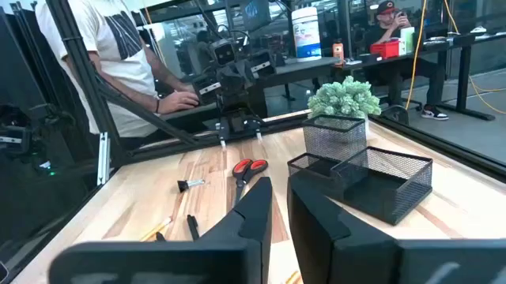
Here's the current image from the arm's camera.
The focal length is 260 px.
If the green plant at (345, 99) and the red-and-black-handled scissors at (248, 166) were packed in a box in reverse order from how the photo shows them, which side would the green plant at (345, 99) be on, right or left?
Left
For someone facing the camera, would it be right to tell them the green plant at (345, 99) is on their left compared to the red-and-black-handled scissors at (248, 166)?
Yes
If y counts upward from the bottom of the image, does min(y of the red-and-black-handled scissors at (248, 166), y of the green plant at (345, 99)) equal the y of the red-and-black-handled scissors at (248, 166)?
Yes
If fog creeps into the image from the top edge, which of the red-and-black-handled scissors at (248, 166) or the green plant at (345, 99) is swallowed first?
The green plant
